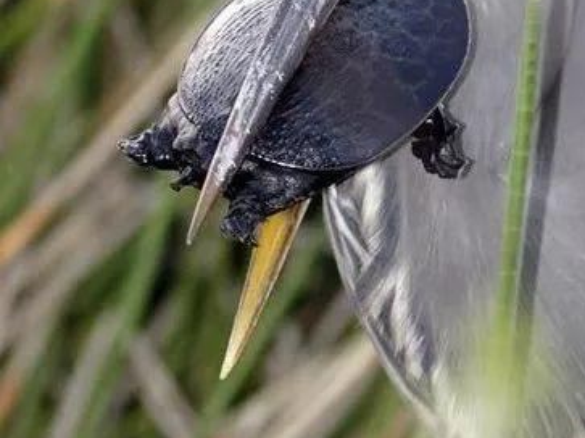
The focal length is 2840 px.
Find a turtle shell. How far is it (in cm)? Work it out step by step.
Location: (342, 65)
Edges: (197, 129), (468, 13)
Size in pixels = √((468 − 197)² + (129 − 13)²) = 295 px
Real size ≈ 9.2 cm
Distance = focal length × real size / size in pixels = 2840 × 9.2 / 295 = 88.6 cm
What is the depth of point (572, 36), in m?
1.051
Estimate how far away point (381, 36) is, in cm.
89.3
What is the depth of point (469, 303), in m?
1.031
